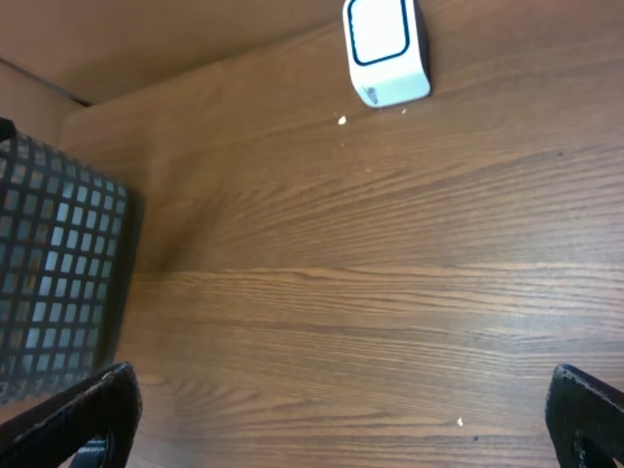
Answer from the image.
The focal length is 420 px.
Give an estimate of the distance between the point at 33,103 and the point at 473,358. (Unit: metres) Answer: about 1.017 m
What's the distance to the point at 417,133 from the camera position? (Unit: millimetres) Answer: about 516 mm
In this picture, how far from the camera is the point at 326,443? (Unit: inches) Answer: about 19.5 in
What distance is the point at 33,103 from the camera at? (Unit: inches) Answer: about 37.3 in
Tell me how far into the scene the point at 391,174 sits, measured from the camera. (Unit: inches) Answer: about 20.6 in
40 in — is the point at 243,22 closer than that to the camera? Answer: yes
